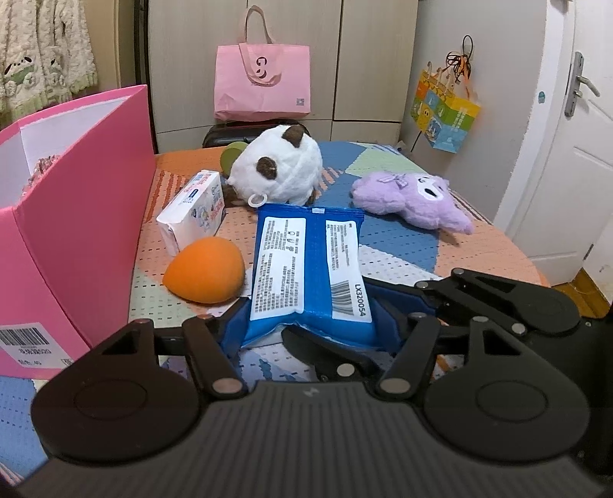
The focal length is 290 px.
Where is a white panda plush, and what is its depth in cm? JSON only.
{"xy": [279, 166], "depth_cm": 22.3}
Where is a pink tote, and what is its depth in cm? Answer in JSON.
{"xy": [263, 82], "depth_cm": 81.9}
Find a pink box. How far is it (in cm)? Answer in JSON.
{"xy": [69, 236], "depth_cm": 8.9}
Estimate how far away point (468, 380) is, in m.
0.054
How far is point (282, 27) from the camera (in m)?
0.809
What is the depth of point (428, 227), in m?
0.241
